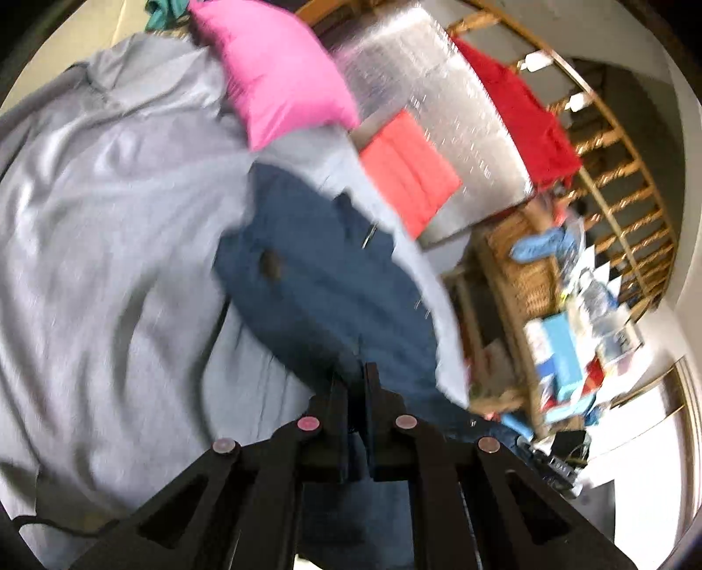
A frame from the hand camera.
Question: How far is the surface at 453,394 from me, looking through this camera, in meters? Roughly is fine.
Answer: About 0.66 m

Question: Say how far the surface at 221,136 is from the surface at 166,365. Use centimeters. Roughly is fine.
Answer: About 38 cm

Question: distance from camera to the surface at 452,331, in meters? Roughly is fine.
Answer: About 0.87 m

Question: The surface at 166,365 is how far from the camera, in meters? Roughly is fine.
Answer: About 0.18 m

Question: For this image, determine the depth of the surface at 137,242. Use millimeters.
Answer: About 193 mm

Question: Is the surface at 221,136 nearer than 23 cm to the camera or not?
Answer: Nope

